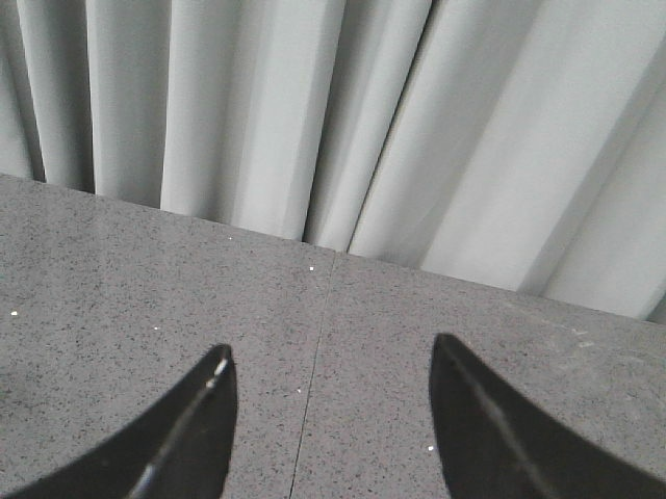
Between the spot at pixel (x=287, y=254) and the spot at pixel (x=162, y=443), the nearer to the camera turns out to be the spot at pixel (x=162, y=443).
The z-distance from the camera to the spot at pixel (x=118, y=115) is 24.0 inches.
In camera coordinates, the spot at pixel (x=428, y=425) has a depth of 18.2 inches.
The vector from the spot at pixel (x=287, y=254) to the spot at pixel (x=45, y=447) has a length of 12.9 inches.
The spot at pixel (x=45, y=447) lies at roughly 14.8 inches from the camera.
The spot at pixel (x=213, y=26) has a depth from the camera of 21.6 inches.
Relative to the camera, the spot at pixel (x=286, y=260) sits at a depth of 24.5 inches.
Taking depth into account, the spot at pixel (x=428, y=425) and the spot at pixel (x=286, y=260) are 10.1 inches apart.
